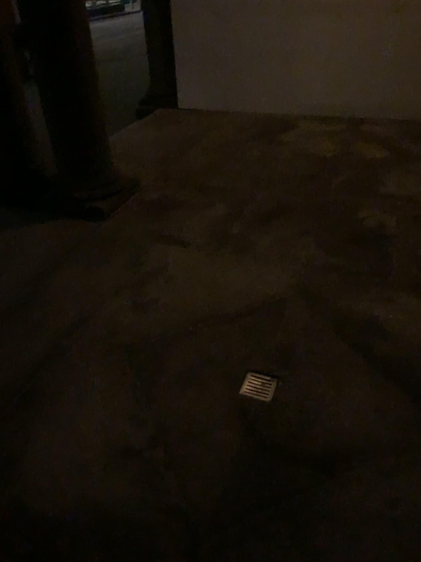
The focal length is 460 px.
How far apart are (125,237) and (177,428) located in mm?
1660

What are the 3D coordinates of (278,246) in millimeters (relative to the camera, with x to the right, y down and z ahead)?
(448, -188, 3012)

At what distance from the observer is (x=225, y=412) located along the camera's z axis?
1907mm

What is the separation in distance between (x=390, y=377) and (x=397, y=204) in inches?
70.1

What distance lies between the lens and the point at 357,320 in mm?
2354

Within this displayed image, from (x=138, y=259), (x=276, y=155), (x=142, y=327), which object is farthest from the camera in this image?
(x=276, y=155)

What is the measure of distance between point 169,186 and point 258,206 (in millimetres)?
834

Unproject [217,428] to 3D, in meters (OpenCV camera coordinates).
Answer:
(0.03, 0.61, 1.85)

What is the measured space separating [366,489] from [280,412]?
425mm

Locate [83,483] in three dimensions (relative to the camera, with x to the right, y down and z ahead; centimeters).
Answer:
(-45, 75, 167)

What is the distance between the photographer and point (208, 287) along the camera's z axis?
265 centimetres

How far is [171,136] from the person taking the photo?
4992mm

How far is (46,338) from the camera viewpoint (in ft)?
7.70

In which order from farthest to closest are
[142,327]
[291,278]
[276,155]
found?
[276,155] → [291,278] → [142,327]

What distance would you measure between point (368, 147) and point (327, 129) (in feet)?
2.20

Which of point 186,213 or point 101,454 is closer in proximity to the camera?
point 101,454

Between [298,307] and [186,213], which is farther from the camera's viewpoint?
[186,213]

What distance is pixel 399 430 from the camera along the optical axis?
1802mm

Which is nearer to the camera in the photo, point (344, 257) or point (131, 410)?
point (131, 410)

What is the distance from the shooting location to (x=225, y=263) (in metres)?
2.86

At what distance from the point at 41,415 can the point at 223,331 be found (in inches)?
36.2

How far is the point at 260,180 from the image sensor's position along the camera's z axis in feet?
12.8

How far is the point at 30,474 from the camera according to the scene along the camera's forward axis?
171 centimetres
